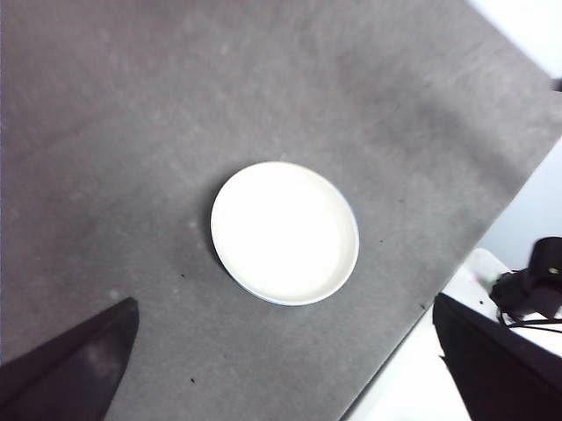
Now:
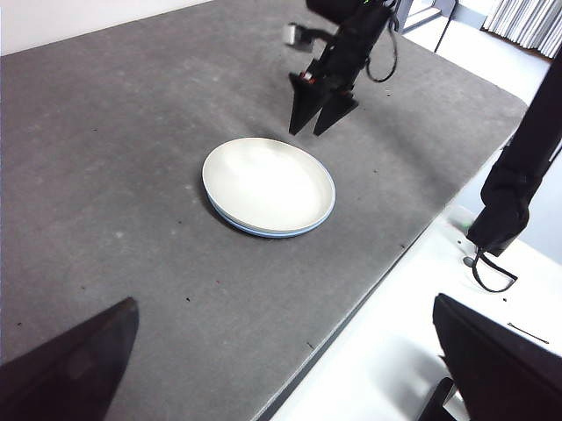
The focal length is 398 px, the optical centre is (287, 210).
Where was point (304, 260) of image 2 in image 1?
[318, 326]
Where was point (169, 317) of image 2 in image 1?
[172, 404]
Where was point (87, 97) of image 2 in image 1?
[64, 79]
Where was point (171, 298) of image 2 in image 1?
[174, 380]
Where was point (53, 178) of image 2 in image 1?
[30, 210]
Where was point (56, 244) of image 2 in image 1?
[41, 308]
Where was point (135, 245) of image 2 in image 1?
hidden
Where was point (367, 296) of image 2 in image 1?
[380, 371]
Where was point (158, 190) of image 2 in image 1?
[157, 229]
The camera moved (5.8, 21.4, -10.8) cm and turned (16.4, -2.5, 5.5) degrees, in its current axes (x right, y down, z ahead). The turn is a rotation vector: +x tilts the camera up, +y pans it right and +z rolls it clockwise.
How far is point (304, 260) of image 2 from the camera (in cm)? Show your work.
Match in image 1: (318, 326)
Lens distortion: small
Corrected for the turn = (318, 326) rotated by (-16.4, 2.5, -5.5) degrees = (360, 461)
Disparity in y = 461 - 260 = 201 px
Pixels from centre = 461 - 210 = 251 px
Depth = (focal length * move down - pixels from centre * move ahead) / disparity = (398 * 21.4 - 251 * (-10.8)) / 201 = (8517.2 - (-2710.8)) / 201 = 11228 / 201 = 55.9 cm
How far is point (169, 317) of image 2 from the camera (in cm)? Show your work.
Match in image 1: (172, 404)
Lens distortion: small
Corrected for the turn = (172, 404) rotated by (-16.4, 2.5, -5.5) degrees = (197, 582)
Disparity in y = 582 - 317 = 265 px
Pixels from centre = 582 - 210 = 372 px
Depth = (focal length * move down - pixels from centre * move ahead) / disparity = (398 * 21.4 - 372 * (-10.8)) / 265 = (8517.2 - (-4017.6)) / 265 = 12534.8 / 265 = 47.3 cm
